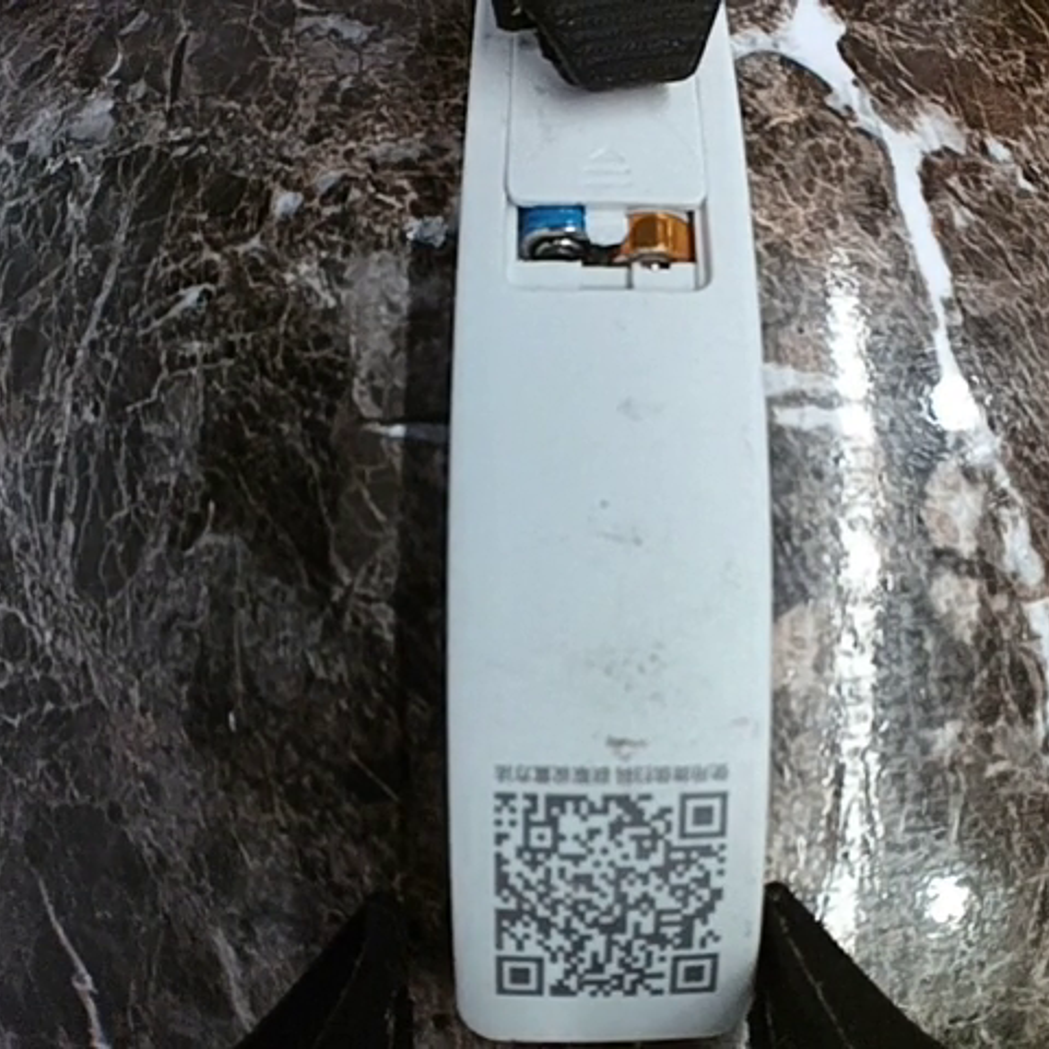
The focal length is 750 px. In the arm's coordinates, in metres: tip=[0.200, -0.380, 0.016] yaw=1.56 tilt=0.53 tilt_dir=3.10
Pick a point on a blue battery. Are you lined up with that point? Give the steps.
Blue battery: at (549, 230)
Going straight down, the gripper lands at: (580, 924)
Error right in the image: about -0.002 m
Error up in the image: about 0.087 m
Image right, in the arm's axes = (cos(yaw), sin(yaw)) = (cos(1.56), sin(1.56)) = (0.011, 1.000)
Image up, in the arm's axes = (-sin(yaw), cos(yaw)) = (-1.000, 0.011)
Move = error right * image right + error up * image up = -0.002 * (0.011, 1.000) + 0.087 * (-1.000, 0.011) = (-0.087, -0.001) m
New position = tip + move = (0.200, -0.380) + (-0.087, -0.001) = (0.113, -0.381) m
Distance to move = sqrt((-0.087)^2 + (-0.001)^2) = 0.087 m
Lined up (within 0.02 m)? 0.087 >= 0.02, so no
